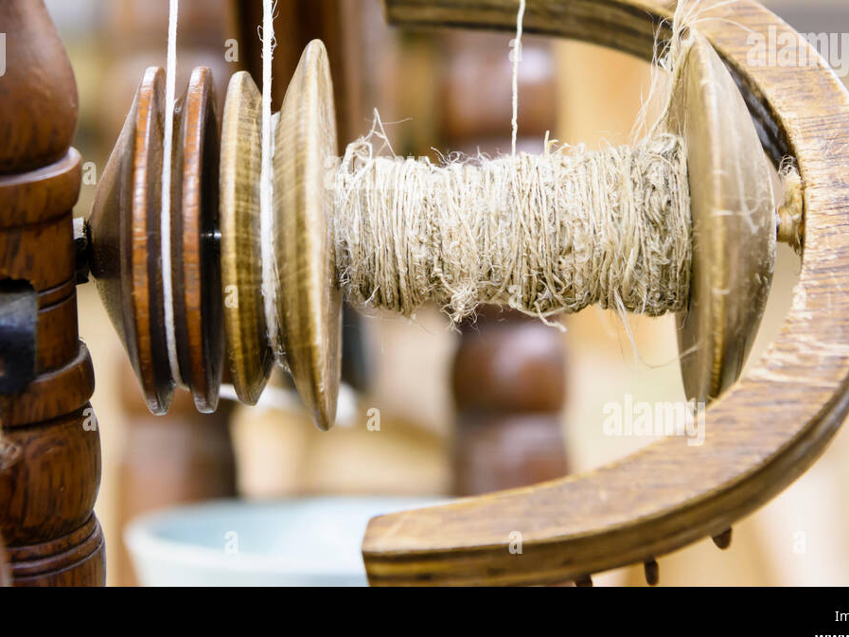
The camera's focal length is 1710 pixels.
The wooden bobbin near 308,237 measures 8 centimetres across.
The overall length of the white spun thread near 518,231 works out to 8 centimetres.
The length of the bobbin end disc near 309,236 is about 8 centimetres.
